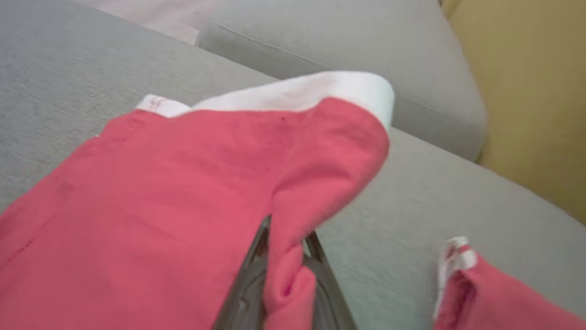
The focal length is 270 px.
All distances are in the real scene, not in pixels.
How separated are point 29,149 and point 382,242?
239mm

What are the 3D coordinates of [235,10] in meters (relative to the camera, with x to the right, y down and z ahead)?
(-0.105, -0.279, 0.527)

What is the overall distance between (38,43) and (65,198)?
23.3 centimetres

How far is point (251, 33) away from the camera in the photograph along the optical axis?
48.3 centimetres

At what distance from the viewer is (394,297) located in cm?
15.7

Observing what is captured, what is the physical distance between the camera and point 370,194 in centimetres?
21.6

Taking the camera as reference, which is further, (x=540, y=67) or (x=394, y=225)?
(x=540, y=67)

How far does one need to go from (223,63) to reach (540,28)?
635 mm

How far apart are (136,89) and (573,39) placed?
0.647 meters

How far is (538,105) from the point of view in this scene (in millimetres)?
472

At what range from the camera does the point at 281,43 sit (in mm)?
480

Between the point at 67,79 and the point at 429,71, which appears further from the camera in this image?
the point at 429,71

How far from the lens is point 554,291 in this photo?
0.648ft

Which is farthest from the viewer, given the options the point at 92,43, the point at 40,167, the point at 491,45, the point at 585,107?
the point at 491,45

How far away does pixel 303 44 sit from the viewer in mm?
485

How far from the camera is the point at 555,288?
201 millimetres

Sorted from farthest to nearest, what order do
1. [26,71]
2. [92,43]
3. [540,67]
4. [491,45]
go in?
[491,45] → [540,67] → [92,43] → [26,71]

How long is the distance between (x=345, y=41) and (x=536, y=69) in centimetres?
35.4

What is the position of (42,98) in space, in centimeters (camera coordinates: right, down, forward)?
(-19.1, -5.2, 20.3)

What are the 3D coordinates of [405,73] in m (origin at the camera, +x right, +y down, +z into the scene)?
(0.190, -0.153, 0.492)

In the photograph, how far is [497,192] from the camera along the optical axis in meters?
0.280

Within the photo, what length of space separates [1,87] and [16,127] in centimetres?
5.6

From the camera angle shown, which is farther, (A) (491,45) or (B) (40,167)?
(A) (491,45)
